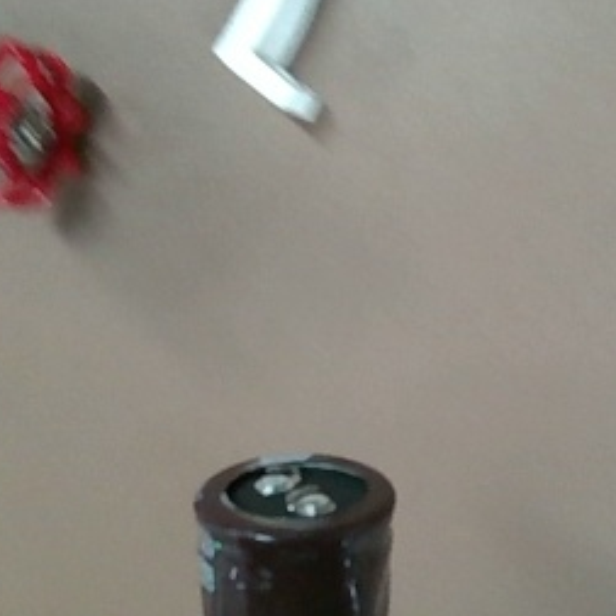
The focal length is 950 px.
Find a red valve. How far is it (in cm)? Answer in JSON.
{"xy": [20, 127], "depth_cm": 28.1}
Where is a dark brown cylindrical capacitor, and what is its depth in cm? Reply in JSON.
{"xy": [295, 529], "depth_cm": 12.9}
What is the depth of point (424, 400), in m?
0.304
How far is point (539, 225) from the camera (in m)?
0.288
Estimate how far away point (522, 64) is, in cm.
28.2
